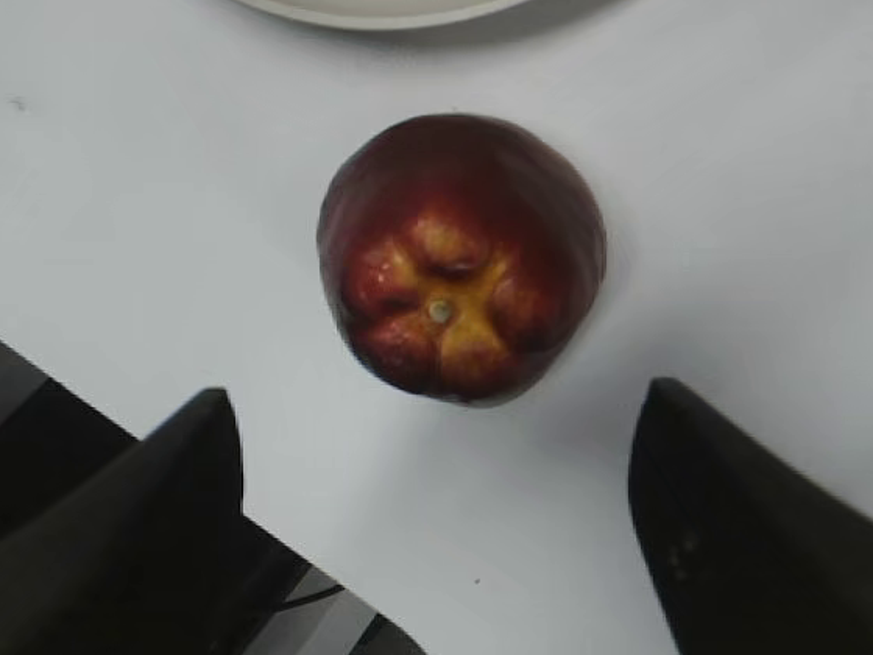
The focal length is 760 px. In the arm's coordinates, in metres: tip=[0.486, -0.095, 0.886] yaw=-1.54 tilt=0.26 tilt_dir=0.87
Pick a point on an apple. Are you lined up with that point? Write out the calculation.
Apple: at (462, 231)
Going straight down, the gripper lands at: (468, 371)
Error right in the picture ≈ -0.002 m
Error up in the picture ≈ 0.028 m
Picture right, in the arm's axes = (cos(yaw), sin(yaw)) = (cos(-1.54), sin(-1.54)) = (0.031, -1.000)
Picture up, in the arm's axes = (-sin(yaw), cos(yaw)) = (1.000, 0.031)
Move = error right × picture right + error up × picture up = -0.002 × (0.031, -1.000) + 0.028 × (1.000, 0.031) = (0.028, 0.003) m
Target = tip + move = (0.486, -0.095) + (0.028, 0.003) = (0.514, -0.092) m
Length of the move = √(0.028² + 0.003²) = 0.028 m
Lined up (within 0.02 m)? 0.028 ≥ 0.02, so no
